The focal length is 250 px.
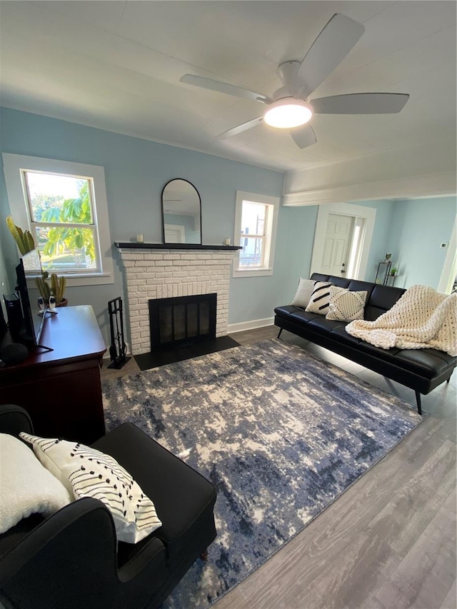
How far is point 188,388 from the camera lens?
2461 millimetres

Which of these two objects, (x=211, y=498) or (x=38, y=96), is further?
(x=38, y=96)

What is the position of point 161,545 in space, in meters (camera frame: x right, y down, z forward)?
(-0.23, 0.83, 0.85)

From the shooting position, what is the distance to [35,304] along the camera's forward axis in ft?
7.49

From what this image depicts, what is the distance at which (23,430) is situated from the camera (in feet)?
3.32

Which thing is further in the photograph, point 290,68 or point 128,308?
point 128,308

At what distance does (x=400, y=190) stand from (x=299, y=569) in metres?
3.20

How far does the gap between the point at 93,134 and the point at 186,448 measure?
2.99 metres

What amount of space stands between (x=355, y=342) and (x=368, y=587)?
75.5 inches

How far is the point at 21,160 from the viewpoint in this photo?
2189mm

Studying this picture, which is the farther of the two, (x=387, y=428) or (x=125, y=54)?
(x=387, y=428)

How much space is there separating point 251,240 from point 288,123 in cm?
235

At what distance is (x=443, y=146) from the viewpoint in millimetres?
2240

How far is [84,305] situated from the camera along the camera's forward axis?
2.38m

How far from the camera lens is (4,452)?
0.71 meters

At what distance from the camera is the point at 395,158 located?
2.59 m

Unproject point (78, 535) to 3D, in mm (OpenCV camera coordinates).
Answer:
(-367, 564, 602)

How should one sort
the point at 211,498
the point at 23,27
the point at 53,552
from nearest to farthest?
the point at 53,552 < the point at 211,498 < the point at 23,27

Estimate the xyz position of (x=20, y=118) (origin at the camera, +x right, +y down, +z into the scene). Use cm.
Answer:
(-181, -161, 214)

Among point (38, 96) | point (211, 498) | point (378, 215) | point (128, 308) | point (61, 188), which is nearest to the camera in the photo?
point (211, 498)

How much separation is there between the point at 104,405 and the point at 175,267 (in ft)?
5.66

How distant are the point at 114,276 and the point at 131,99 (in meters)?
1.68

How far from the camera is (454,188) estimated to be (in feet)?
7.37
